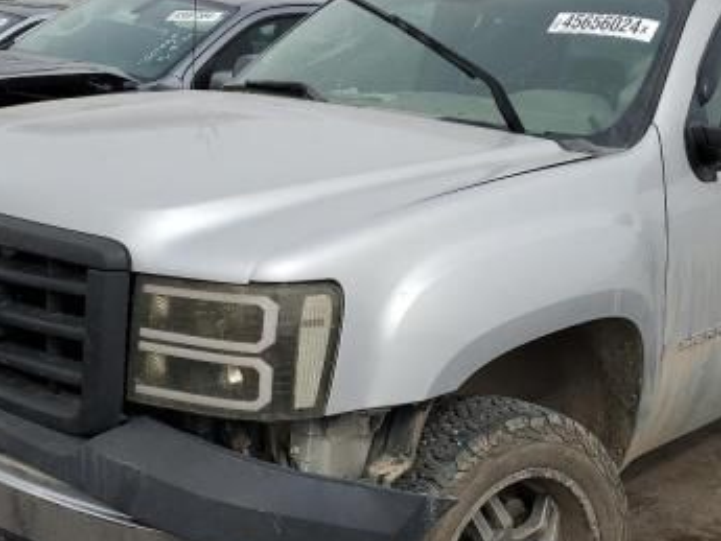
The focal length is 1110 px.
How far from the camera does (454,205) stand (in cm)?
236

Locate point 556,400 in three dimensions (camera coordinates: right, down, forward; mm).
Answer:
(540, 356, 2998)

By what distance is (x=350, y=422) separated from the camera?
2.17m

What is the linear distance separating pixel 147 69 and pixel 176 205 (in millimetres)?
4211

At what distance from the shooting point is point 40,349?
7.60 ft

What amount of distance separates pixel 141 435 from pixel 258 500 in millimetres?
280

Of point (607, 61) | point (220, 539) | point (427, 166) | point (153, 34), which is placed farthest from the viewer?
point (153, 34)

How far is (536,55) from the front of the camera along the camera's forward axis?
330 centimetres

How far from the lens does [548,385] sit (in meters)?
2.98

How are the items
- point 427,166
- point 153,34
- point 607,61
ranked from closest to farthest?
point 427,166 → point 607,61 → point 153,34

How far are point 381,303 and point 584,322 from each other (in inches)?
27.4

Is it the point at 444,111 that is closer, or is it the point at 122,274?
the point at 122,274

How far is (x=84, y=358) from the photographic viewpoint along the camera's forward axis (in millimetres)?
2141

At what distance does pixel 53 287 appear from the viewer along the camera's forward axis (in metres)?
2.20

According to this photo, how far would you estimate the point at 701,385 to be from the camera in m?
3.21

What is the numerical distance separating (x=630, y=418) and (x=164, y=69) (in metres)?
4.00

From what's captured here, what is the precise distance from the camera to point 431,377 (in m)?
2.20

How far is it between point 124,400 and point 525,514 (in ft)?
3.52

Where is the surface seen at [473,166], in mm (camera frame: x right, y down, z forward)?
(264, -243, 2579)

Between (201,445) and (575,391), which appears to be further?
(575,391)

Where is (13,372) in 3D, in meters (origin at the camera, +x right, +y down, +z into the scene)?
(-0.74, 0.22, 2.42)

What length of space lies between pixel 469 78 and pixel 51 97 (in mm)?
2687

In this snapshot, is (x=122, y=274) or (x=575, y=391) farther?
(x=575, y=391)
